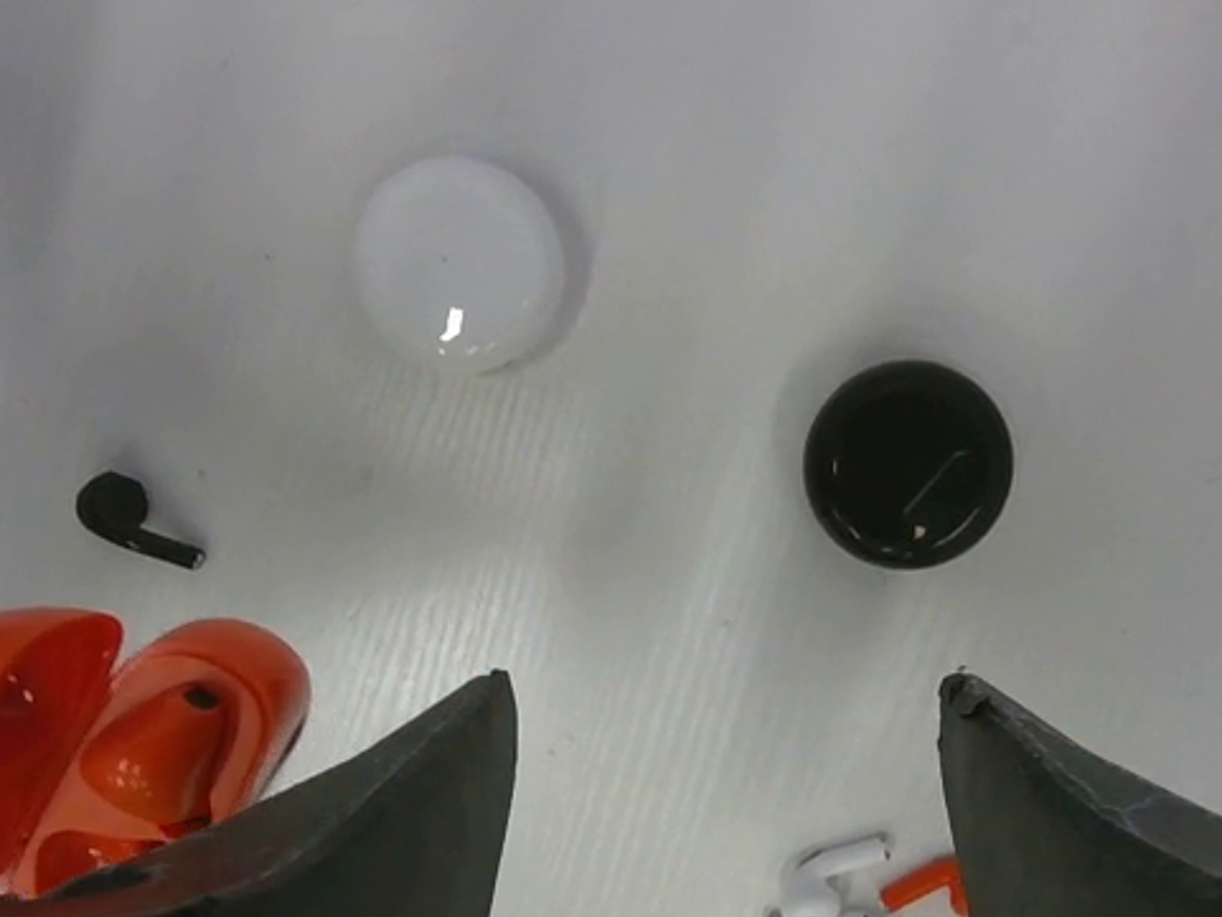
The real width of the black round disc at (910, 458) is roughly 5 cm.
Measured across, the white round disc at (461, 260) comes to 5 cm.
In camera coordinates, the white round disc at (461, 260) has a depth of 23 cm.
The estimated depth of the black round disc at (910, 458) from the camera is 23 cm.
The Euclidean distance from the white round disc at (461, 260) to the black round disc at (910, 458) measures 11 cm.
